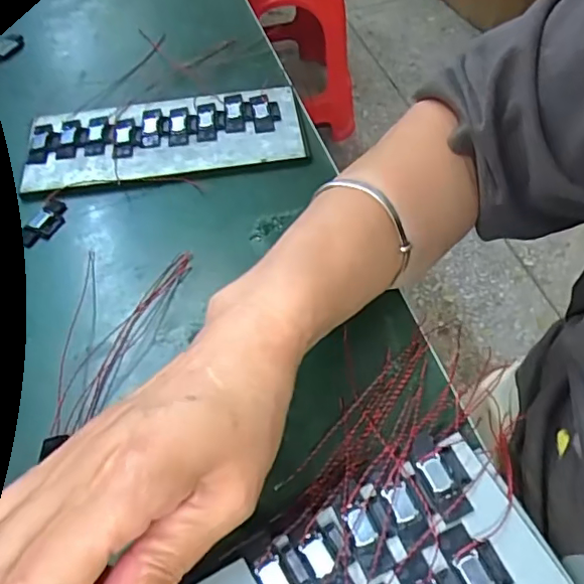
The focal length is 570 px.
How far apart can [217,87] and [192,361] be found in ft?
0.984

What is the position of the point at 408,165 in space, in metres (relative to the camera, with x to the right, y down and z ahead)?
(0.064, -0.070, 0.313)

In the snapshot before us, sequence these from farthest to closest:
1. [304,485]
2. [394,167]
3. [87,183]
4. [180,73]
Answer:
[180,73]
[87,183]
[394,167]
[304,485]

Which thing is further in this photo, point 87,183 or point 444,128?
point 87,183

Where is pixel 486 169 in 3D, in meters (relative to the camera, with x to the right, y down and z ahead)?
(0.107, -0.067, 0.309)

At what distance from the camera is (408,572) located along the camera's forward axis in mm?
239

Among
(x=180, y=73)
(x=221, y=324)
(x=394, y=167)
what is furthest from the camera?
(x=180, y=73)

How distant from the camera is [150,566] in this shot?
0.181 m

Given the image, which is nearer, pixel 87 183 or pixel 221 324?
pixel 221 324

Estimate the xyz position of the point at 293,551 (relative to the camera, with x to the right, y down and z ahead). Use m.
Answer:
(0.001, 0.112, 0.243)

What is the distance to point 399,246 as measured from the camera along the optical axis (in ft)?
0.972

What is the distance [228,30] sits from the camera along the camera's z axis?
50.8cm

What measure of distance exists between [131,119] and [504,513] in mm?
357

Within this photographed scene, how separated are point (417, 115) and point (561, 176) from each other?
0.295 ft

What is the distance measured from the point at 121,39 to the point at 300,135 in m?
0.211

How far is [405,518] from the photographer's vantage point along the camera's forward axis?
9.80 inches

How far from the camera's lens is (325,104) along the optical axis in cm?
146.1

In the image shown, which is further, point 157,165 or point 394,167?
point 157,165

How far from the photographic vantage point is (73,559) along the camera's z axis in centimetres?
16.6

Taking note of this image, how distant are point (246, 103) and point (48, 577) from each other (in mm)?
350

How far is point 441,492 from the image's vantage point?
0.255 meters

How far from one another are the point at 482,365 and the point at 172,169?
91.2 centimetres

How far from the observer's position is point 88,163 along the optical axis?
0.401m
